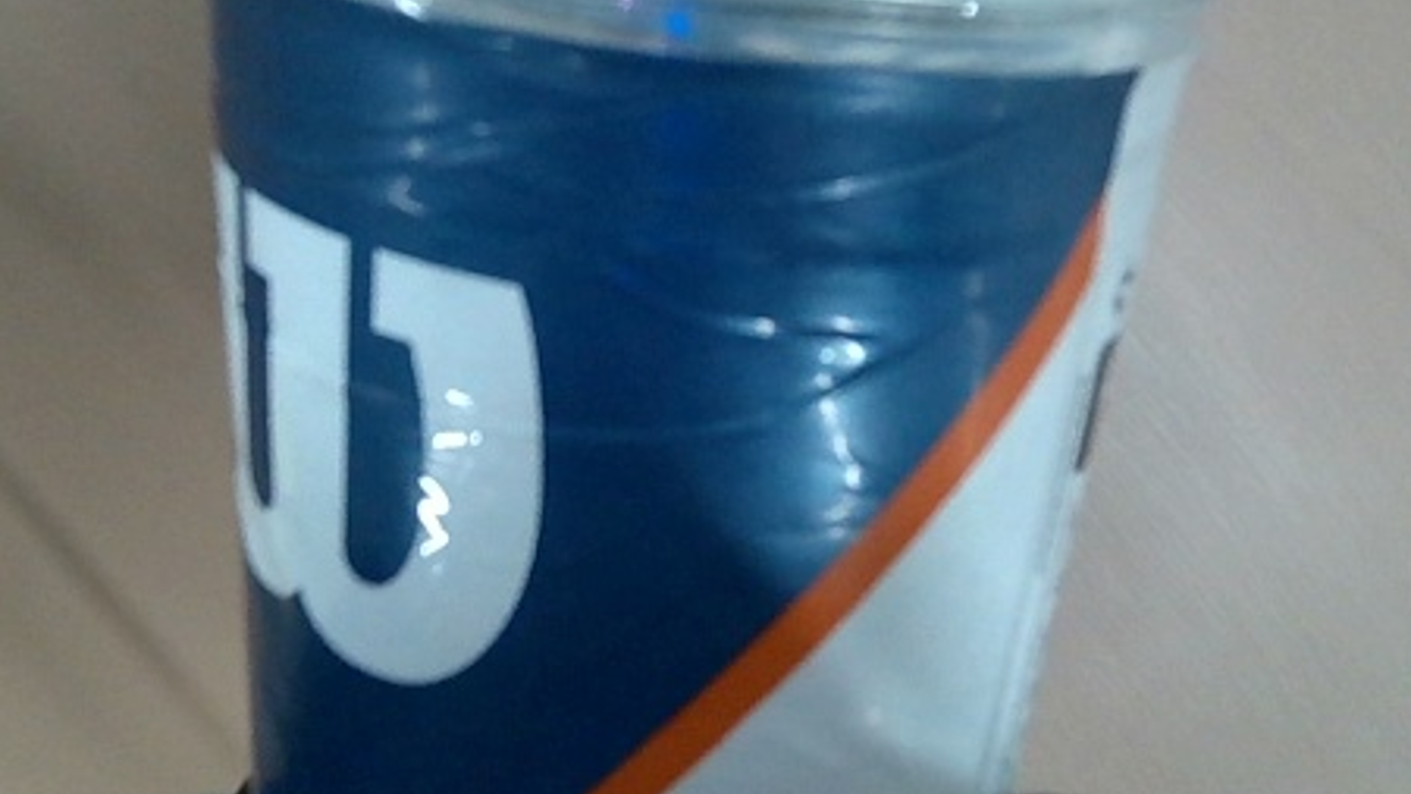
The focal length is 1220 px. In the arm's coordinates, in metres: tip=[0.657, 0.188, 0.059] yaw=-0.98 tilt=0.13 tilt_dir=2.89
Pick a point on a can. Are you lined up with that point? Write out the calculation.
Can: pixel (688, 193)
Going straight down, the gripper lands at: (675, 528)
Offset right in the picture: about 0.015 m
Offset up in the picture: about 0.078 m
Picture right, in the arm's axes = (cos(yaw), sin(yaw)) = (cos(-0.98), sin(-0.98)) = (0.557, -0.830)
Picture up, in the arm's axes = (-sin(yaw), cos(yaw)) = (0.830, 0.557)
Move = offset right * picture right + offset up * picture up = 0.015 * (0.557, -0.830) + 0.078 * (0.830, 0.557) = (0.073, 0.031) m
Target = tip + move = (0.657, 0.188) + (0.073, 0.031) = (0.730, 0.219) m
Distance to move = sqrt(0.073^2 + 0.031^2) = 0.079 m
Lined up (within 0.02 m)? 0.079 >= 0.02, so no
